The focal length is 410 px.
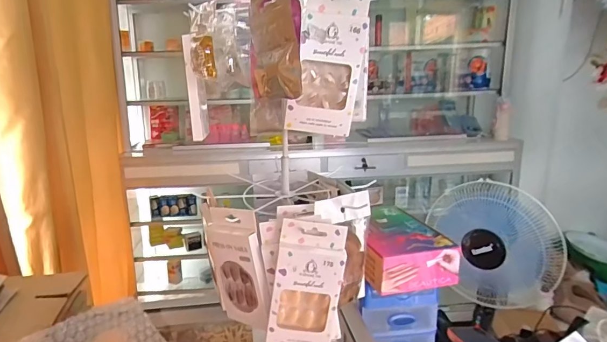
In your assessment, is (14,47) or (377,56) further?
(377,56)

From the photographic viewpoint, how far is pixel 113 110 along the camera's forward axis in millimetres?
1704

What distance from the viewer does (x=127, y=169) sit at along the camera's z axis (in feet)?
6.190

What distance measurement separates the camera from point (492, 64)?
2267 millimetres

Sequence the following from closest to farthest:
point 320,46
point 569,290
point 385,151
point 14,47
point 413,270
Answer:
point 320,46, point 413,270, point 14,47, point 385,151, point 569,290

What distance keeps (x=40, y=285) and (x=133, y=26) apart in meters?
1.786

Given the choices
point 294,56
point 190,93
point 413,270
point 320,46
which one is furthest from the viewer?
point 413,270

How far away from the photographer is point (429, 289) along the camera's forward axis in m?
0.682

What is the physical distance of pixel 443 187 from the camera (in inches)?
81.74

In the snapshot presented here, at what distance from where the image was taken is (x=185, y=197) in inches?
74.52

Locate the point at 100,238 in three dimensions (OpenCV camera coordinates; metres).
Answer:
(-0.766, 0.254, 1.480)

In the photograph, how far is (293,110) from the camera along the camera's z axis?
0.421m

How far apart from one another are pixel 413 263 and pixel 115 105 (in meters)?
1.540

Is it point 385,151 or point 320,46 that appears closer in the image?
point 320,46

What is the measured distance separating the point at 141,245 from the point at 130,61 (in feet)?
3.128

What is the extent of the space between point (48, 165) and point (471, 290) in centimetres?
139.1

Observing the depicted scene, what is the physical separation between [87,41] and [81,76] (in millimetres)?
146

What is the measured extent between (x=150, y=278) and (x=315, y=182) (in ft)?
6.550

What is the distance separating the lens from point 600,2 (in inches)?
90.06

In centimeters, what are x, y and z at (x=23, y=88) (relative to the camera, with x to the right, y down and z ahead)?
(-74.4, -22.1, 102.2)

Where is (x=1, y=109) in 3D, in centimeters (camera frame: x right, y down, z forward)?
(-79.4, -16.3, 100.6)

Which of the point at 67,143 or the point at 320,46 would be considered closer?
the point at 320,46

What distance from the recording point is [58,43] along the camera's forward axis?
3.929ft
